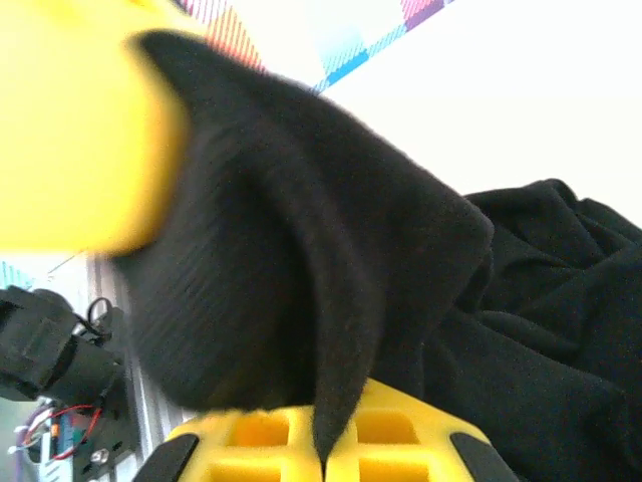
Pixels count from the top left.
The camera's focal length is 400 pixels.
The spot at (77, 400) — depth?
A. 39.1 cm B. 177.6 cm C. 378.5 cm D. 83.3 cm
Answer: A
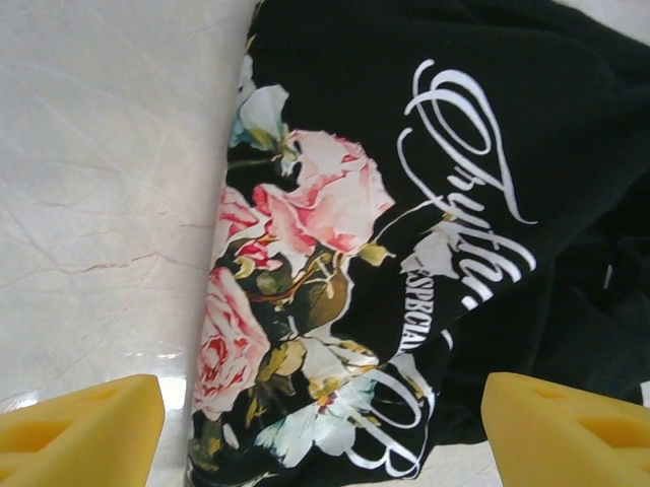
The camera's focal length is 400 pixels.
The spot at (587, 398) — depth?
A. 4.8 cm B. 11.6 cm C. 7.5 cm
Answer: C
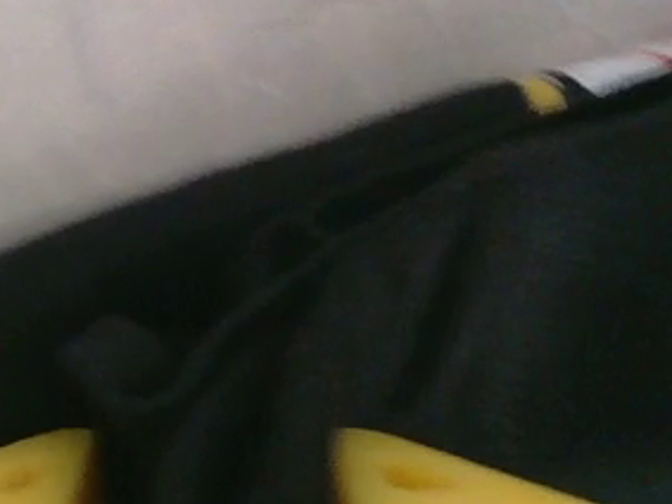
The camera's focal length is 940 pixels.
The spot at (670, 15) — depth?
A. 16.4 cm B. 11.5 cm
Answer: A
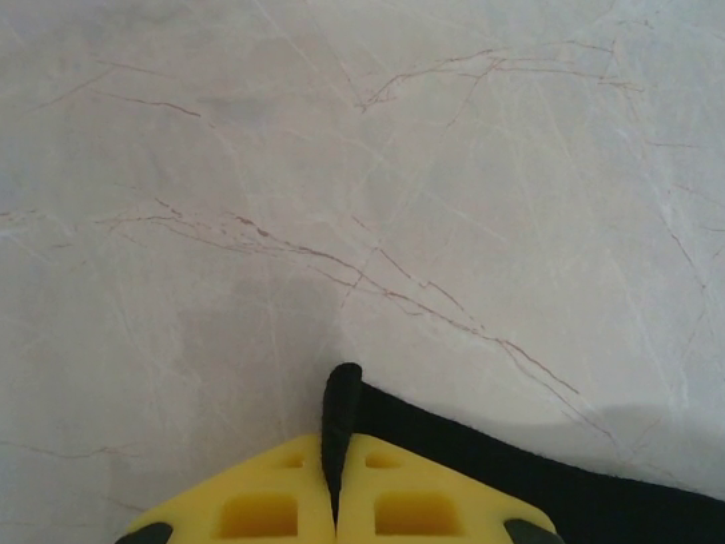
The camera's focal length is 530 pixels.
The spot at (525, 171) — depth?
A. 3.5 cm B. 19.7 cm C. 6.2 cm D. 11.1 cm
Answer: D
